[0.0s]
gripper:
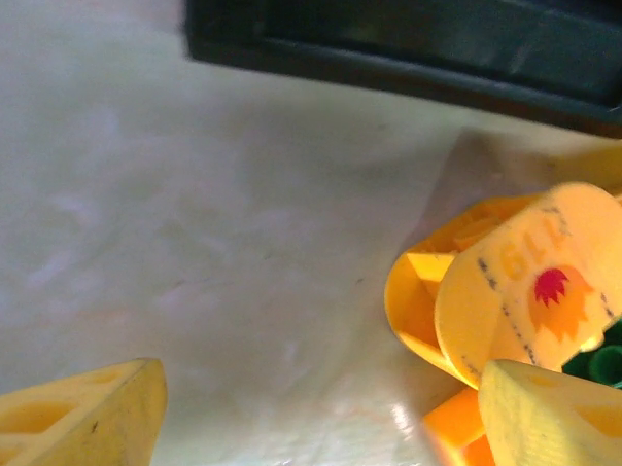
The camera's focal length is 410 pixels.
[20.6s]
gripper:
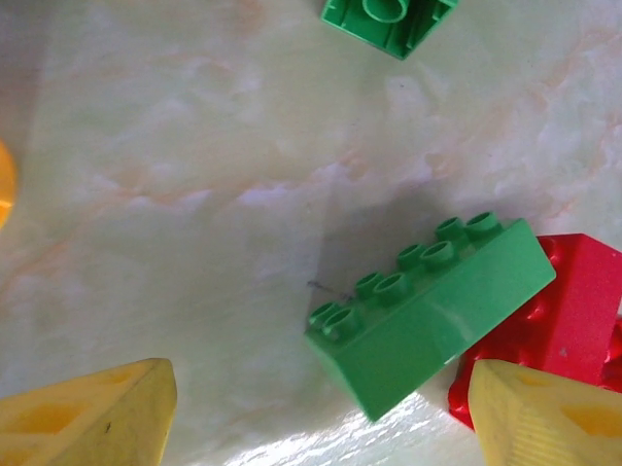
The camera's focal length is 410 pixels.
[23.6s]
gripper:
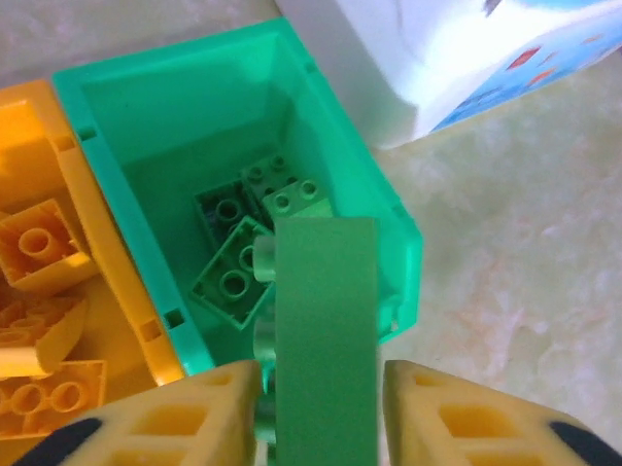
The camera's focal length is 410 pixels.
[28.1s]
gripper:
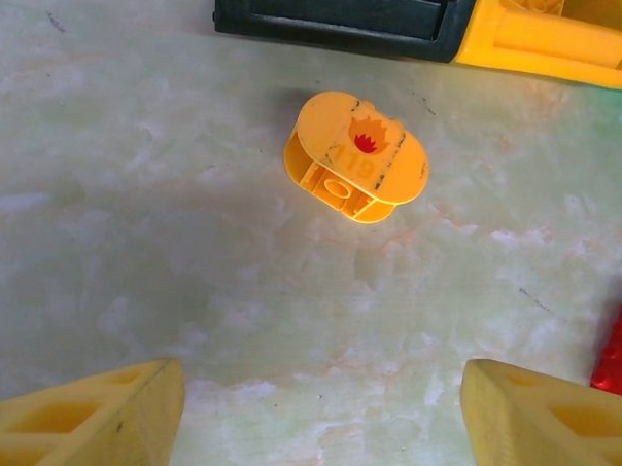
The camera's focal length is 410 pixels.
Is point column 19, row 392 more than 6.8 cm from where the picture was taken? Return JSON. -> {"answer": true}
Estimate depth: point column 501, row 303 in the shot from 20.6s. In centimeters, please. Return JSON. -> {"answer_cm": 10.3}
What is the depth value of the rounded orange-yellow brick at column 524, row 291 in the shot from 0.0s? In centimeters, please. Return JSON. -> {"answer_cm": 9.6}
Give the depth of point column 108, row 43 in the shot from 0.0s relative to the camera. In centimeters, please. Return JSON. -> {"answer_cm": 10.8}
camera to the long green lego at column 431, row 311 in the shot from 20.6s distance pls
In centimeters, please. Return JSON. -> {"answer_cm": 9.8}
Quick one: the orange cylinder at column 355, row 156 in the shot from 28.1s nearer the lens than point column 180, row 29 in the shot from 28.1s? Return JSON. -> {"answer": true}
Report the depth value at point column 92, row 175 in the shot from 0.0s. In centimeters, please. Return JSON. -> {"answer_cm": 10.6}
